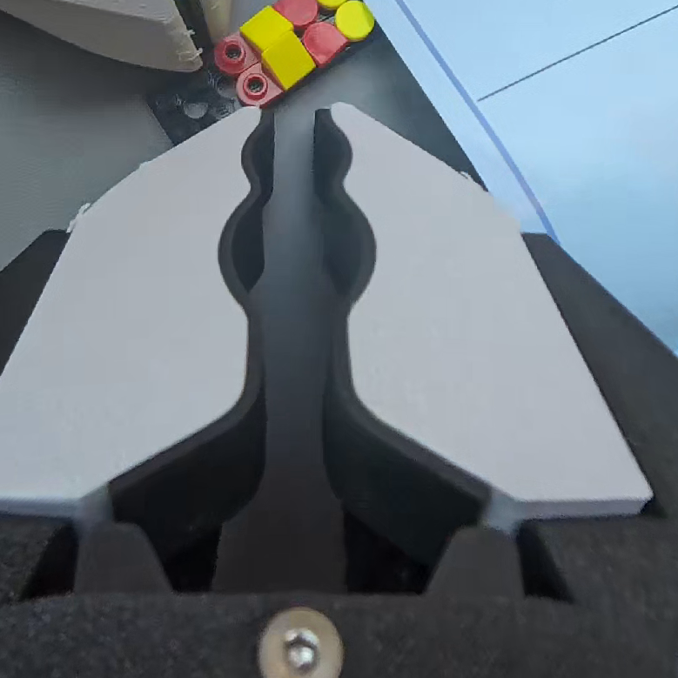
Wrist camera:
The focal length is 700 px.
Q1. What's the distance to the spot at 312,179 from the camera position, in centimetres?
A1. about 14.1 centimetres

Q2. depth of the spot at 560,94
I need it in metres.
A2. about 0.125 metres

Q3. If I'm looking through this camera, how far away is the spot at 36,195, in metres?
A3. about 0.136 metres

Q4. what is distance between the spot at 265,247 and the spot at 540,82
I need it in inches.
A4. about 2.4 inches

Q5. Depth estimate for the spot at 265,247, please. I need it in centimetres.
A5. about 14.1 centimetres

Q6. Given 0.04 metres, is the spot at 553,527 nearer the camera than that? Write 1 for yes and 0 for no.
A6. 0

